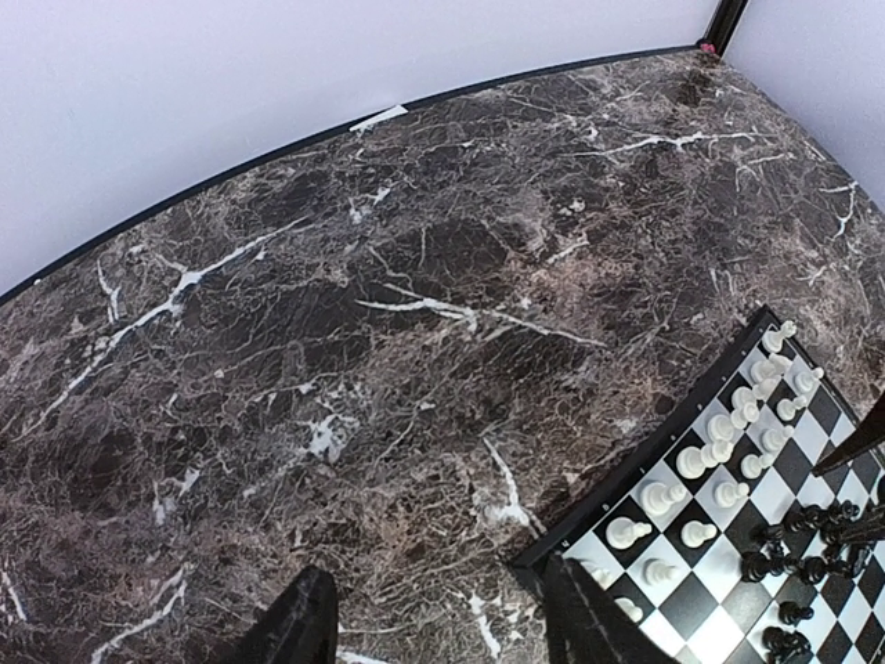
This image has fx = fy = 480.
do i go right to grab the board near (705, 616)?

yep

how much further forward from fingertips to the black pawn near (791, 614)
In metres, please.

~0.049 metres

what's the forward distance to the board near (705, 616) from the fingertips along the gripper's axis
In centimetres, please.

~6.4 centimetres

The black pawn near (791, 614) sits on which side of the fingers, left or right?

right

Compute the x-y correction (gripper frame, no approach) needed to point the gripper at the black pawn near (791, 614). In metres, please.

0.222 metres to the right, 0.154 metres down

